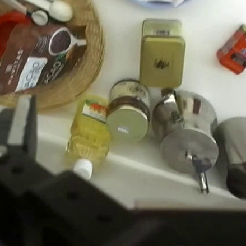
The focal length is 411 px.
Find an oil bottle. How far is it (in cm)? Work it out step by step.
Position in the image: (89, 134)
Opposite edges: (70, 132), (109, 141)
Size in the image = √((109 − 70)² + (141 − 132)²) = 40 px
Physical size ≈ 7.3 cm
Depth = focal length × physical size / size in the image = 411 × 7.3 / 40 = 75.0 cm
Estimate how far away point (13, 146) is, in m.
0.120
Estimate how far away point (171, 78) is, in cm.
67.7
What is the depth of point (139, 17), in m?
0.732
